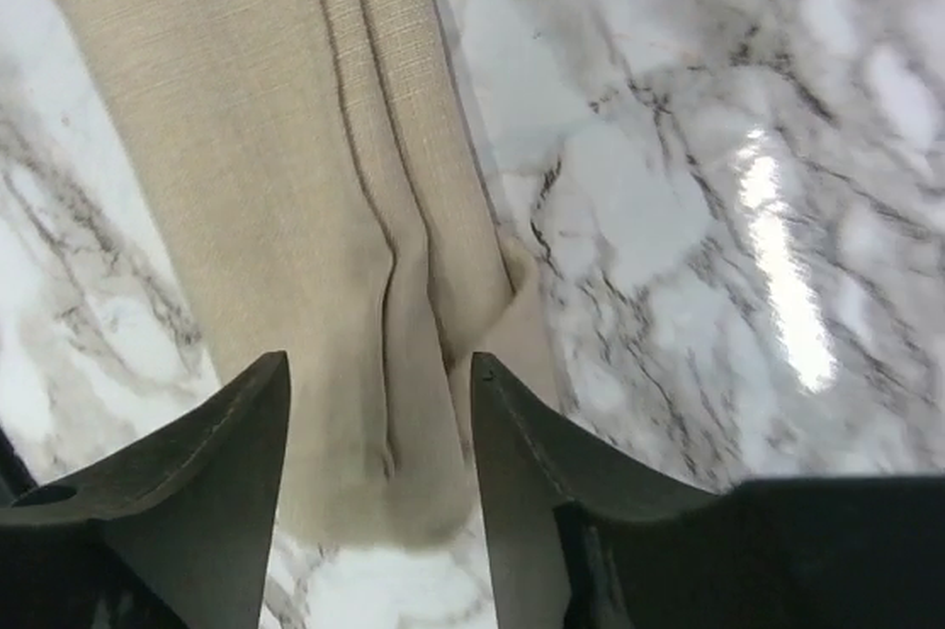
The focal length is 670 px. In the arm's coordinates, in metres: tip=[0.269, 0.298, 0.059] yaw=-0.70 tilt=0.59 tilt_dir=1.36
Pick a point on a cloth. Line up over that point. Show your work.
Cloth: pixel (252, 14)
Where the gripper would land: (411, 323)
Gap right in the picture ~ -0.042 m
Gap up in the picture ~ 0.075 m
Picture right, in the arm's axes = (cos(yaw), sin(yaw)) = (cos(-0.70), sin(-0.70)) = (0.765, -0.644)
Picture up, in the arm's axes = (-sin(yaw), cos(yaw)) = (0.644, 0.765)
Move = gap right * picture right + gap up * picture up = -0.042 * (0.765, -0.644) + 0.075 * (0.644, 0.765) = (0.016, 0.084) m
New position = tip + move = (0.269, 0.298) + (0.016, 0.084) = (0.285, 0.382) m
Length of the move = sqrt(0.016**2 + 0.084**2) = 0.086 m
Lined up already (within 0.02 m)? 0.086 >= 0.02, so no
